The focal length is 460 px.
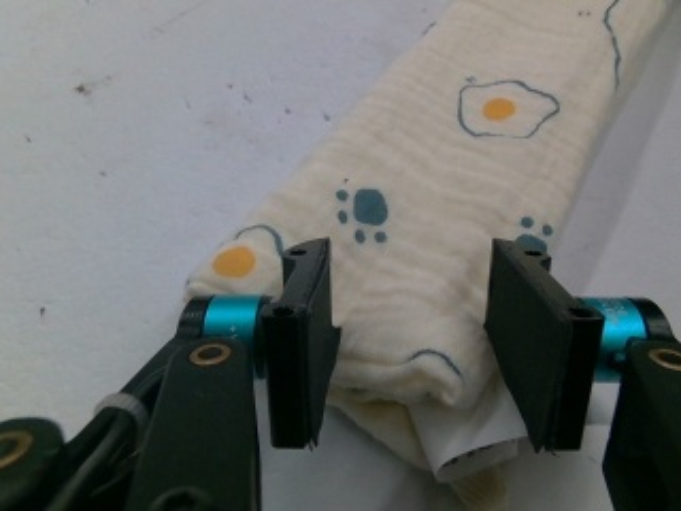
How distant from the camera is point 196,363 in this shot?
0.221 feet

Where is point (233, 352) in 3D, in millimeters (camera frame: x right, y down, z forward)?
(-16, 14, 70)

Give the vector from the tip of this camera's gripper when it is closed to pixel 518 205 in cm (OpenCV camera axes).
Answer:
(3.1, -2.0, 0.9)

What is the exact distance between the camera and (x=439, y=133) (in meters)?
0.144

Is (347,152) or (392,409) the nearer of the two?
(392,409)

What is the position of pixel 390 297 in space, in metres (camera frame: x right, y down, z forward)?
(0.011, 0.009, 0.101)

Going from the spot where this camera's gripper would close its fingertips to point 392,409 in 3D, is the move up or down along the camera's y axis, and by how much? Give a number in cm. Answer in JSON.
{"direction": "down", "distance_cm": 2.4}

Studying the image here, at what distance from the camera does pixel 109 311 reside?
12.1cm

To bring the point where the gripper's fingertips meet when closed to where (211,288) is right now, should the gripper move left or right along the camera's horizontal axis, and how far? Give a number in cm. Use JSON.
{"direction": "left", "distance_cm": 4.4}

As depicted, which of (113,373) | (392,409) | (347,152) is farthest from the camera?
(347,152)

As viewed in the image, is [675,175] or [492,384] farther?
[675,175]

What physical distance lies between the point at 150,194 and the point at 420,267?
0.087 metres

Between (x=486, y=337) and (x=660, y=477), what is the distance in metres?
0.040

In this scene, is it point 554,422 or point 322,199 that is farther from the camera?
point 322,199

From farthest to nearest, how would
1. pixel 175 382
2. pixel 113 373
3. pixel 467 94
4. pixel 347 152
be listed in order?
pixel 467 94 → pixel 347 152 → pixel 113 373 → pixel 175 382

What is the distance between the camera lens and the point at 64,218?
13.8 cm

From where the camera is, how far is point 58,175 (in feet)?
0.481

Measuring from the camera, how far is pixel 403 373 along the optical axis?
0.090m

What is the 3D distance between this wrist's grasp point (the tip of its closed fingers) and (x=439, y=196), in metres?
0.027

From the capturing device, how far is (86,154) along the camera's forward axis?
0.497ft

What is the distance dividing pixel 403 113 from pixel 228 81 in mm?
68

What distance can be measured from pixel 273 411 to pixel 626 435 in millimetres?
53

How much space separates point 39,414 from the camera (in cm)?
10.7

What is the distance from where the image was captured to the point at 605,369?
0.242 feet

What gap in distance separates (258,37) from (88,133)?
76mm

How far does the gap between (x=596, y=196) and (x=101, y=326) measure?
0.148 meters

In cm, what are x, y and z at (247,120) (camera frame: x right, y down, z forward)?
(-3.2, -4.7, 16.1)
